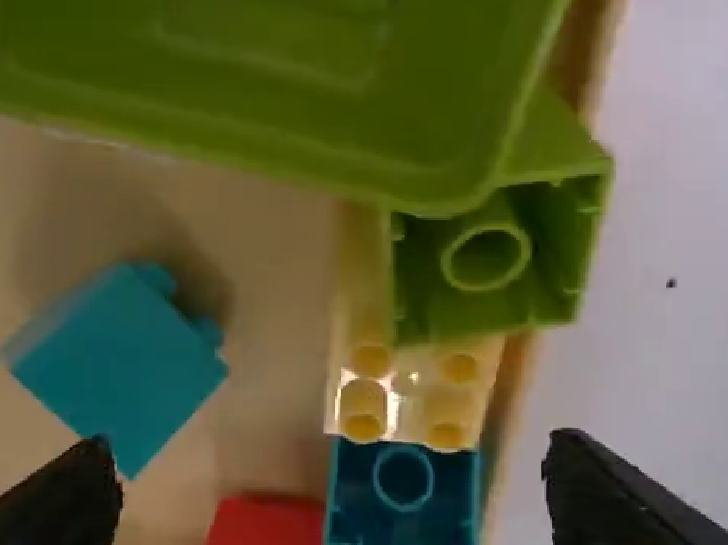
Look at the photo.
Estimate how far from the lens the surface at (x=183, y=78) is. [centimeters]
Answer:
Close to 7.5 cm.
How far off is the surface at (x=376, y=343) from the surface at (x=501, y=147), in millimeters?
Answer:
Estimated: 46 mm.
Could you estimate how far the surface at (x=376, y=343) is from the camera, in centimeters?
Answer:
10.6 cm, roughly.
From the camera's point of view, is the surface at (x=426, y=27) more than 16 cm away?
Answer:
no
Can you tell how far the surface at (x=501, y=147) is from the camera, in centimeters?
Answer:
The camera is 7.1 cm from the surface at (x=501, y=147).
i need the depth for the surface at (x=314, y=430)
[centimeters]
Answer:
Its depth is about 15.2 cm.
